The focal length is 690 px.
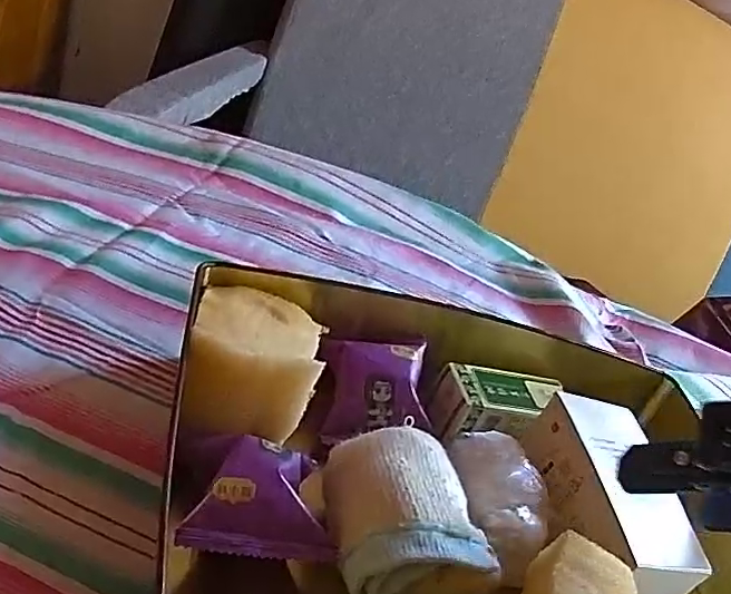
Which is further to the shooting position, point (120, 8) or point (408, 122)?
point (120, 8)

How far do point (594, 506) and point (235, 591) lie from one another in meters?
0.143

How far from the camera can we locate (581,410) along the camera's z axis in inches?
11.56

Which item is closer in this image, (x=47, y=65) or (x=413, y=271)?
(x=413, y=271)

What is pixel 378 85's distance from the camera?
986 mm

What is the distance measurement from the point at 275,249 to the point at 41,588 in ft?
0.922

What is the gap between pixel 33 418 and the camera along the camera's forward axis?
255 millimetres

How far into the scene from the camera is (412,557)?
0.208 meters

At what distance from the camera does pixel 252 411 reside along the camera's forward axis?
25.1 centimetres

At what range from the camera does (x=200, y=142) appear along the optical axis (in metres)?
0.520

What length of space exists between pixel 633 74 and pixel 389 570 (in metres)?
0.937

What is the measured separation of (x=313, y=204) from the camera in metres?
0.505

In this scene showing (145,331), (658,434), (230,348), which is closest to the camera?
(230,348)

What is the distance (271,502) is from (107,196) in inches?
11.70

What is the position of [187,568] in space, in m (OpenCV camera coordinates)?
(-0.061, 0.094, 0.219)

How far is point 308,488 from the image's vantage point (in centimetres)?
23.8

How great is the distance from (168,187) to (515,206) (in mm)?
648

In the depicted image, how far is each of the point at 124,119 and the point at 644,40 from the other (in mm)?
777

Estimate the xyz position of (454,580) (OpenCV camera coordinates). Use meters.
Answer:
(0.033, 0.094, 0.218)

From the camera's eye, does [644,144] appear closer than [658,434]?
No

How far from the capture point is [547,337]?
352 millimetres

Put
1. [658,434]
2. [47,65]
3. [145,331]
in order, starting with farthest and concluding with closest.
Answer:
1. [47,65]
2. [658,434]
3. [145,331]

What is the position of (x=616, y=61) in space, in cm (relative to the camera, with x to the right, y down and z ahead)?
(38.0, -36.5, 93.6)
